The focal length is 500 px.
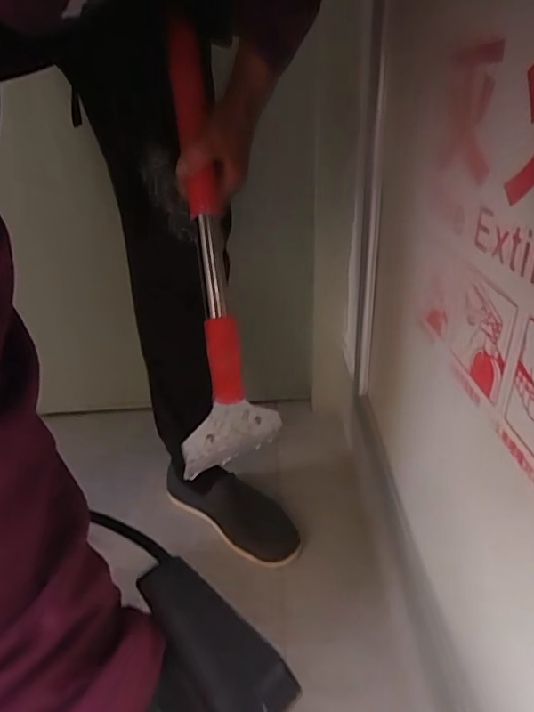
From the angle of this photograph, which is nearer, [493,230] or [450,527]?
[493,230]

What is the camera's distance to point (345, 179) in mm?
766

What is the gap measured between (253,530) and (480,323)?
1.408ft

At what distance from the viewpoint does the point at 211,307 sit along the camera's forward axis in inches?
16.86

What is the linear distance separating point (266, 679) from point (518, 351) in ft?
0.588

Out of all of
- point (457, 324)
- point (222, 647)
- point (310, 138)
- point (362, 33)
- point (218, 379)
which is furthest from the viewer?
point (310, 138)

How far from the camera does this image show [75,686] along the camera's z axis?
5.48 inches

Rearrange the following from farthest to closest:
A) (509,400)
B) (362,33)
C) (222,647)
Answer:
(362,33), (509,400), (222,647)

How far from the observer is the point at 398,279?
42.8 cm

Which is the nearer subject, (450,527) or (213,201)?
(450,527)

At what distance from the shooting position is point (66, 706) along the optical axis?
0.445 ft

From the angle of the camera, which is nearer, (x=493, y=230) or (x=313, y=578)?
(x=493, y=230)

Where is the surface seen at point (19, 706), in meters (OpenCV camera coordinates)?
(-0.065, 0.092, 0.130)

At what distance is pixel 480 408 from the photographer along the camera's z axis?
0.278 metres

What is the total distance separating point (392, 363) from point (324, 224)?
0.393 metres

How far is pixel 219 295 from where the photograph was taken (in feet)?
1.419

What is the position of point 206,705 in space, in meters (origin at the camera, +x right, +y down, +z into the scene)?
(-0.020, 0.119, 0.169)

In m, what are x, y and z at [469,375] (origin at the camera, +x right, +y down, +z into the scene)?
(0.120, 0.011, 0.293)

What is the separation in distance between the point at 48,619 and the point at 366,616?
460mm

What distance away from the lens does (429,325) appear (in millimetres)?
362

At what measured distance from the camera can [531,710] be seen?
24.9 centimetres

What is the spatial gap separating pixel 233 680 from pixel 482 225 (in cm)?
24.8
